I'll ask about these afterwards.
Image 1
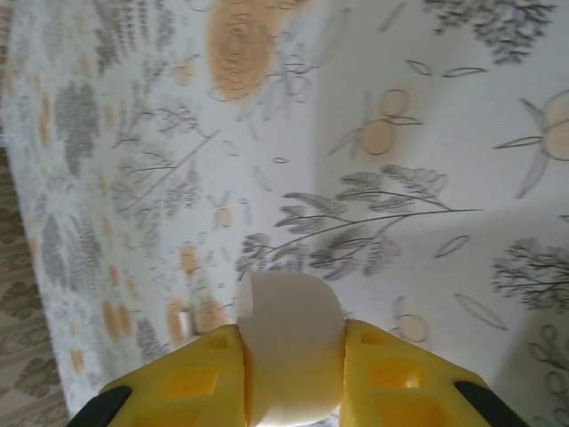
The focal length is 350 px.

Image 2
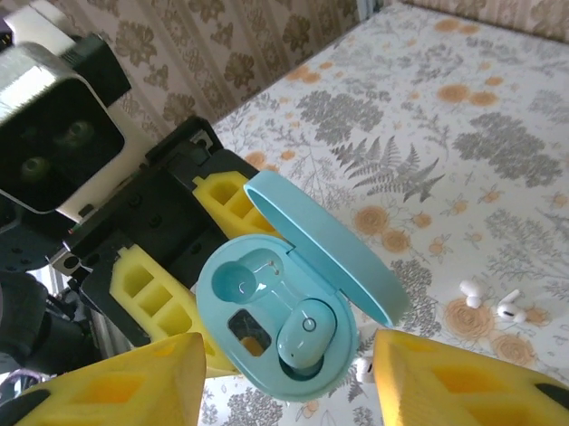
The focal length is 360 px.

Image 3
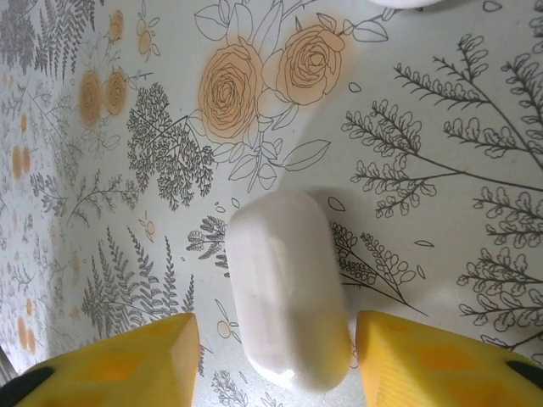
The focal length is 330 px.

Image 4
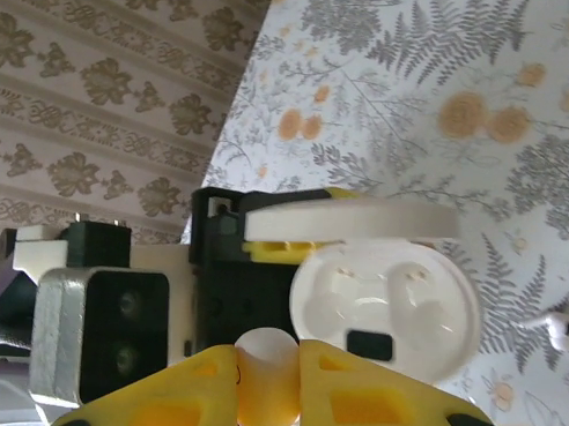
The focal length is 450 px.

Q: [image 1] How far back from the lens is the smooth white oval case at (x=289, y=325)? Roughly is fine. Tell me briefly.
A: Close to 84 millimetres.
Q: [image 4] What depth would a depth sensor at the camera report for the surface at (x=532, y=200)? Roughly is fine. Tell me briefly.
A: Its depth is about 322 millimetres.
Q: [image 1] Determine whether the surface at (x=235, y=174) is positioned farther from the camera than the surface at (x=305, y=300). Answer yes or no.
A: yes
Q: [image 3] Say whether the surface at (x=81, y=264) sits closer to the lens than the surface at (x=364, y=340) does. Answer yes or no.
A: no
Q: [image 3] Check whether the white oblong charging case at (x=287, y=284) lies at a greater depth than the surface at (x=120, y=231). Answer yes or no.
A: no
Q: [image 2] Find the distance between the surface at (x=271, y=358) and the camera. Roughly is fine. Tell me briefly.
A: Somewhere near 108 millimetres.
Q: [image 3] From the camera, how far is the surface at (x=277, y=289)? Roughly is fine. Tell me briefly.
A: Roughly 92 millimetres.
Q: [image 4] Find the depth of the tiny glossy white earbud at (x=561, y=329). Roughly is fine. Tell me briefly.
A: It's about 284 millimetres away.
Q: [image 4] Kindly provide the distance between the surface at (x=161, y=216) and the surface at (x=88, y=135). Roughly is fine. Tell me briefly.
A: About 177 millimetres apart.
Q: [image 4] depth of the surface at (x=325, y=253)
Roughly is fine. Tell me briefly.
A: 146 millimetres or so.
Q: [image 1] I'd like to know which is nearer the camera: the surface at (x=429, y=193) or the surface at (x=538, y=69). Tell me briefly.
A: Should be the surface at (x=538, y=69).
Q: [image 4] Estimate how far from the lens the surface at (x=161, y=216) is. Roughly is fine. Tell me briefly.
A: Its depth is about 736 millimetres.
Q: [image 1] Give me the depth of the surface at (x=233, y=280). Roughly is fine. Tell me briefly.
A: 173 millimetres.
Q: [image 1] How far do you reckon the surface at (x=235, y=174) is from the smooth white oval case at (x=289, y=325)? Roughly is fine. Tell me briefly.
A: Close to 90 millimetres.
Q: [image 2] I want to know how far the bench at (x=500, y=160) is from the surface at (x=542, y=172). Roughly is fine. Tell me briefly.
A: Close to 44 millimetres.
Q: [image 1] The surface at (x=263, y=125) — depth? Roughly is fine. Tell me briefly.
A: That's 141 millimetres.
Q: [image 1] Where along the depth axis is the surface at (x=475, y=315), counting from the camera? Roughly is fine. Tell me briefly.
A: 94 millimetres, roughly.
